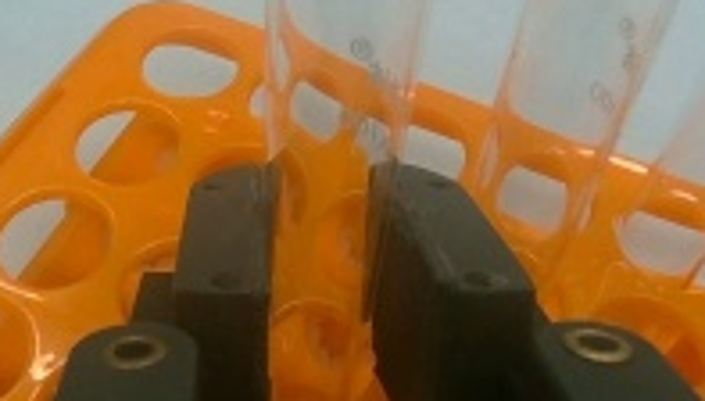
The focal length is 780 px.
Between the spot at pixel (109, 127) and the spot at pixel (441, 266), the nearer to the camera turns out to be the spot at pixel (441, 266).
The spot at pixel (492, 55) lies at roughly 22.9 centimeters from the camera.
Along the camera's viewing axis, the spot at pixel (98, 377) is 6.6 centimeters out.
A straight line from the spot at pixel (98, 377) to the spot at pixel (406, 395) would be 3.4 centimeters long.
The estimated depth of the spot at pixel (406, 395) from the camera is 8.5 centimeters.
The spot at pixel (30, 23) sits 21.6 centimeters from the camera.
